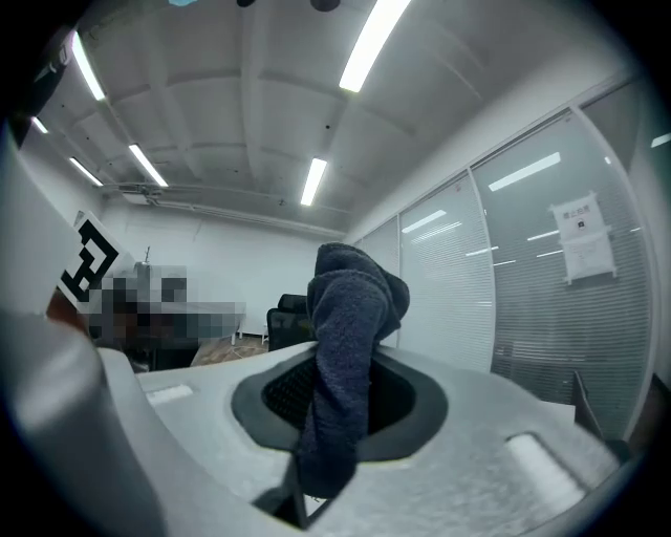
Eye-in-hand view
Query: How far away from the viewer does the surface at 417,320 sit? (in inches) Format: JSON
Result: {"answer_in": 64}
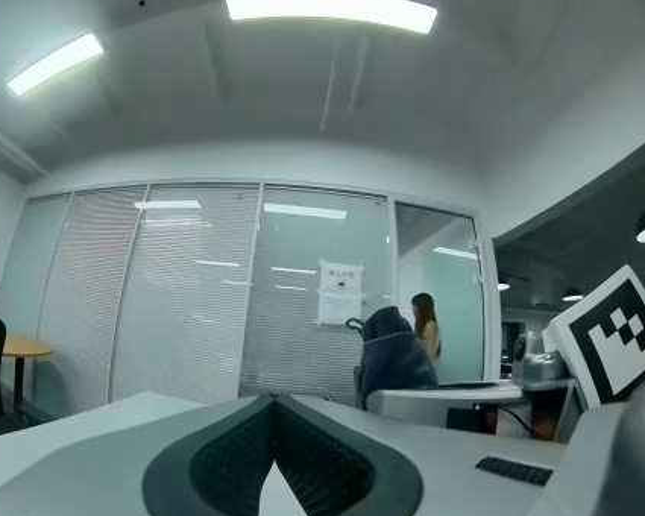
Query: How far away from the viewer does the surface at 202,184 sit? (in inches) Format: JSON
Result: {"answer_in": 77}
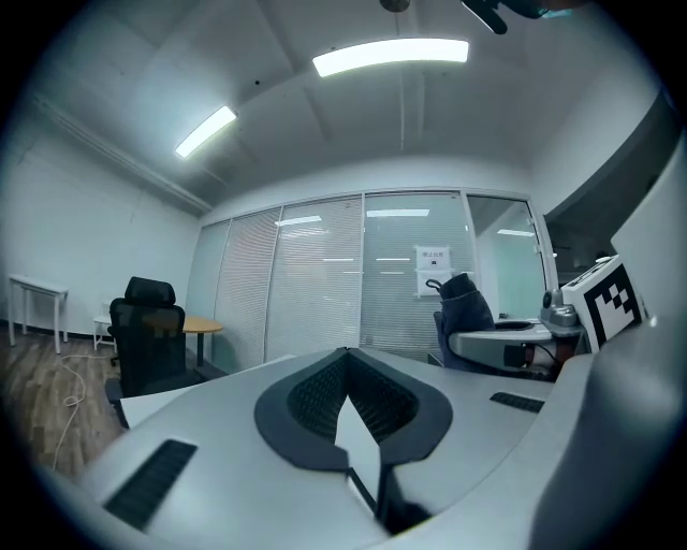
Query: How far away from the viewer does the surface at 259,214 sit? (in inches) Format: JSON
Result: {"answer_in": 89}
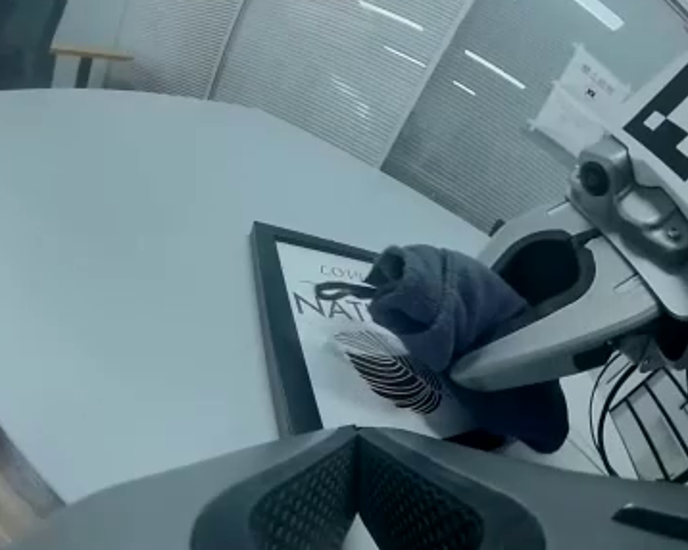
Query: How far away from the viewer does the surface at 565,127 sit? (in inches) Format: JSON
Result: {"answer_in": 45}
